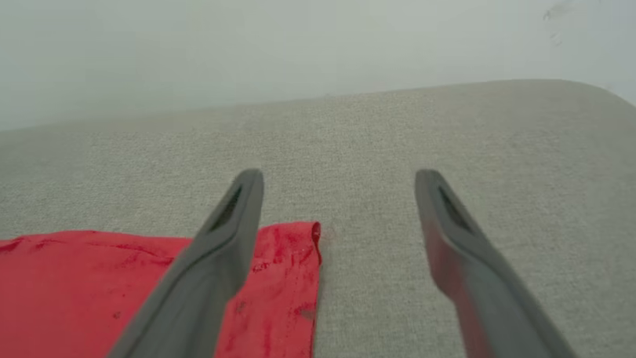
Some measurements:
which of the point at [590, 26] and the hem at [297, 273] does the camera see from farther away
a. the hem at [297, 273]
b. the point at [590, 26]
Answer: b. the point at [590, 26]
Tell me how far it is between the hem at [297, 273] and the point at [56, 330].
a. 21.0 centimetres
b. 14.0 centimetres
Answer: b. 14.0 centimetres
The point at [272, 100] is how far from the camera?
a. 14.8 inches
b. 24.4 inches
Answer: b. 24.4 inches
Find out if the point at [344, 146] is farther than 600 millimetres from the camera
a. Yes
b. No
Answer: b. No
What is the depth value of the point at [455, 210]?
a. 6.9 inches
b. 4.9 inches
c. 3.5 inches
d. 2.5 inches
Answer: c. 3.5 inches
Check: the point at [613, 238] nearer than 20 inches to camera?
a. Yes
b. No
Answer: a. Yes
